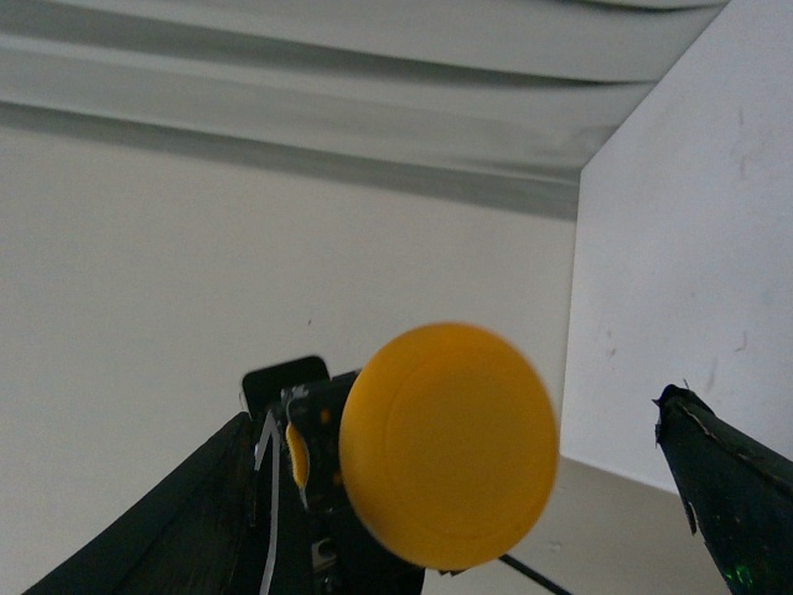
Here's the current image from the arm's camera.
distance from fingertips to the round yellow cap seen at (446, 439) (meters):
0.021
